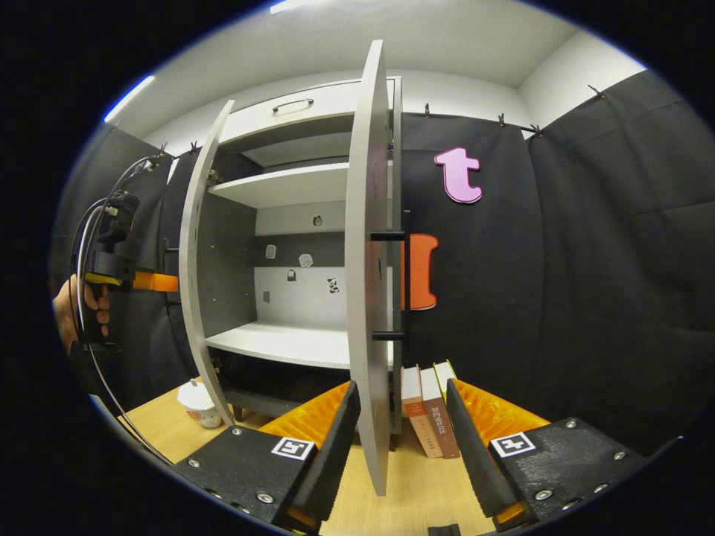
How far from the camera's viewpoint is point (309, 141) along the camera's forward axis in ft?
0.931

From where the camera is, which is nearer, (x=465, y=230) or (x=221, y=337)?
(x=221, y=337)

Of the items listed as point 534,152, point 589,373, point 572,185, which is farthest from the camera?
point 534,152

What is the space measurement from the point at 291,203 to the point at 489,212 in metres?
0.372

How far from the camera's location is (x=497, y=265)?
40.9 centimetres

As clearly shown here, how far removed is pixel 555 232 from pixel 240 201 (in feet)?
1.894

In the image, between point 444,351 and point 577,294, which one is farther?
point 444,351

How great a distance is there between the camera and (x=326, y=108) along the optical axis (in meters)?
0.223

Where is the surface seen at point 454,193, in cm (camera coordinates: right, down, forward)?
(18.9, -17.3, 42.6)

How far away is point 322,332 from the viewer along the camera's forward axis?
36.1 cm

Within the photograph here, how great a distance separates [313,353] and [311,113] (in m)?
0.336

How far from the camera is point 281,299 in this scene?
0.389m

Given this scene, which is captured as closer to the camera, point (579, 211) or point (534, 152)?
point (579, 211)

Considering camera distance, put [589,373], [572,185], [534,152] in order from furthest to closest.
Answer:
[534,152], [572,185], [589,373]

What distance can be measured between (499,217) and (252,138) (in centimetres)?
46.2

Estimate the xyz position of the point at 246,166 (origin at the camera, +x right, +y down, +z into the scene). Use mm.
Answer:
(-186, -183, 325)

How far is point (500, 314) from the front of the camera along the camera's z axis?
1.331 ft

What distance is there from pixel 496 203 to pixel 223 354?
0.586 metres

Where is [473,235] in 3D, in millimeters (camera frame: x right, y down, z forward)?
(224, -74, 422)

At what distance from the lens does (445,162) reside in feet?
1.403

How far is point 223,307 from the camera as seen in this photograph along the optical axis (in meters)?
0.327

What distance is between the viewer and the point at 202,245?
0.908 ft

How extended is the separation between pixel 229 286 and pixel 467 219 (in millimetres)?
449
